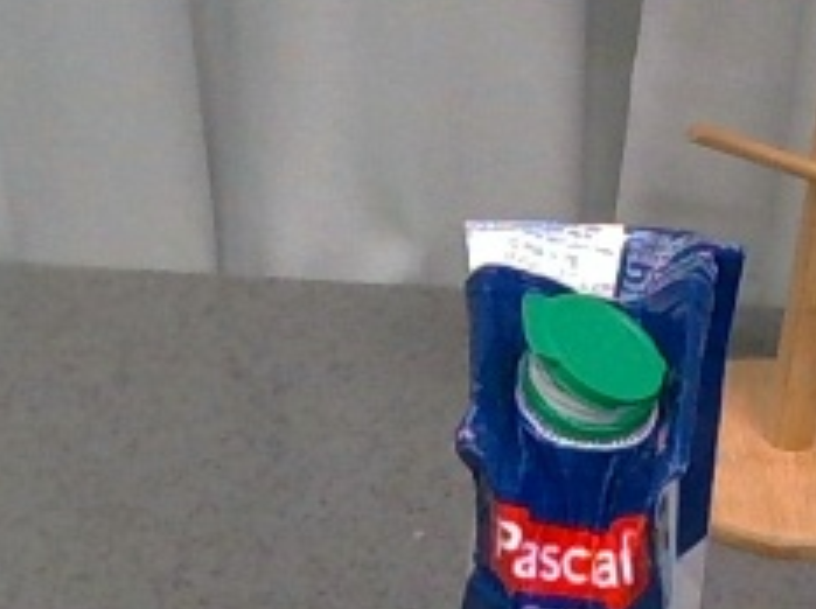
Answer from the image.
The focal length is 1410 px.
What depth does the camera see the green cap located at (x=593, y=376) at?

approx. 0.292 metres

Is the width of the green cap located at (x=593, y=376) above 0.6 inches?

yes

